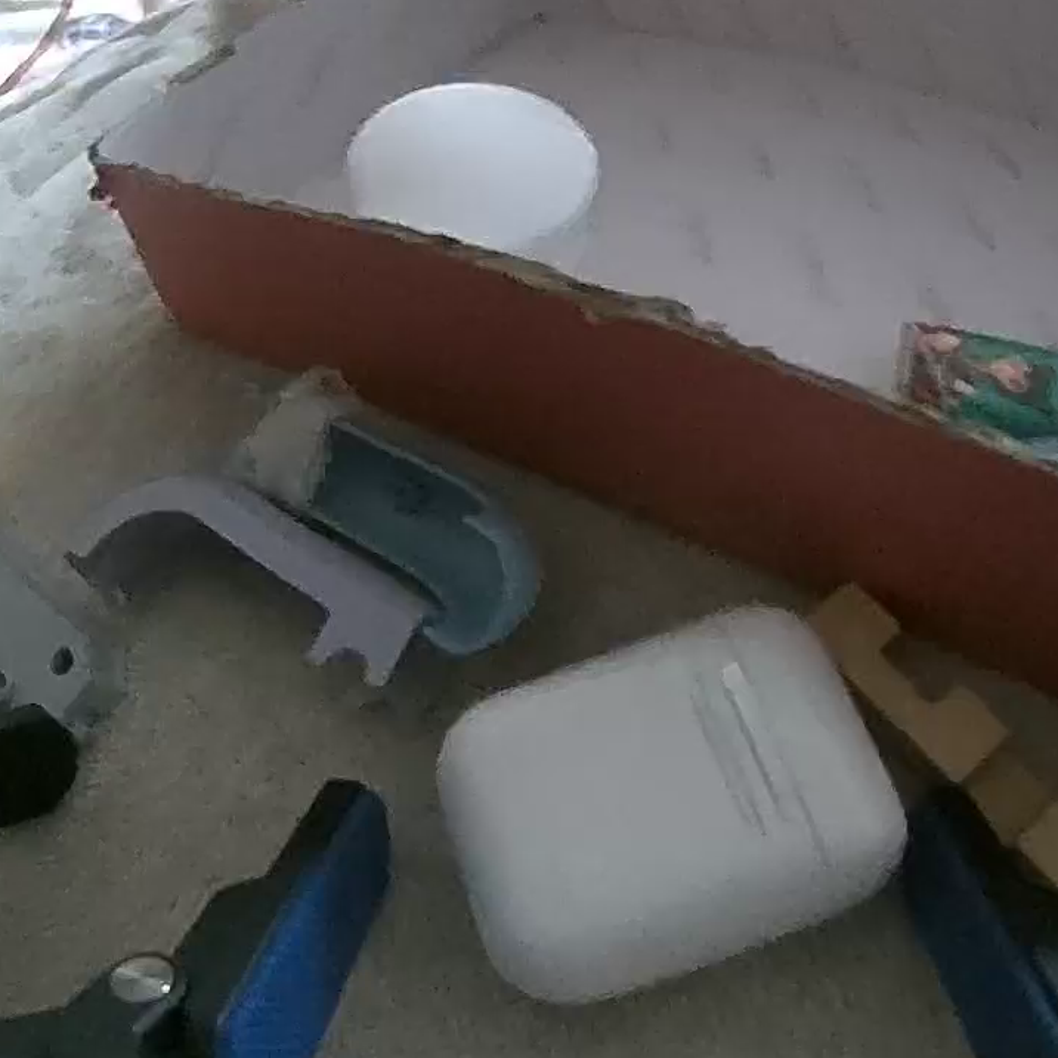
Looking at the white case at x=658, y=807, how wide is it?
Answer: 52 millimeters.
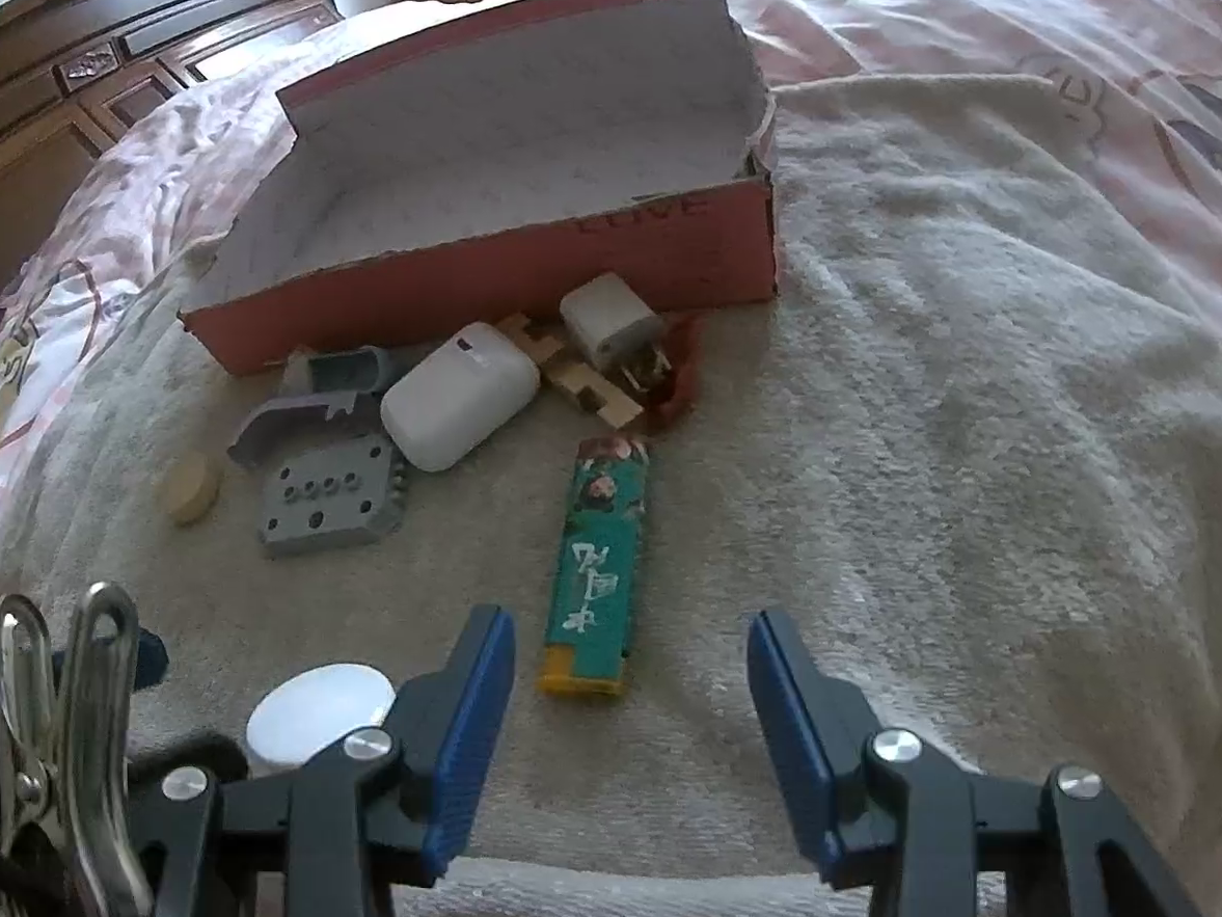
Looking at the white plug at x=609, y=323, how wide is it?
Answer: 26 millimeters.
